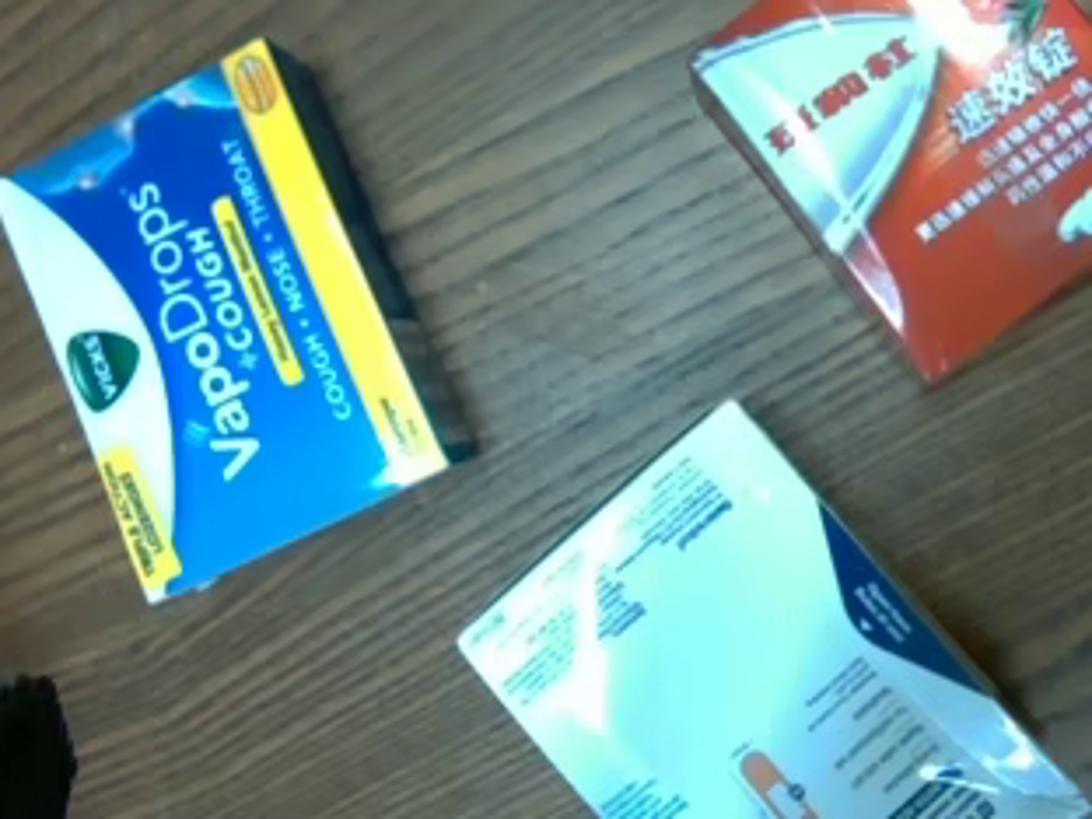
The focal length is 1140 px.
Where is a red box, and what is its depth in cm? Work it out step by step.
Pixel: (957, 134)
Edge pixels: (809, 234), (1081, 14)
Size in pixels = sqrt((1081 - 809)^2 + (234 - 14)^2) = 350 px
Actual size ≈ 7.1 cm
Depth = focal length * actual size / size in pixels = 1140 * 7.1 / 350 = 23.1 cm
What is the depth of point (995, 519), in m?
0.260
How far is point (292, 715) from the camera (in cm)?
28.8
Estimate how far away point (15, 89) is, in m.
0.311
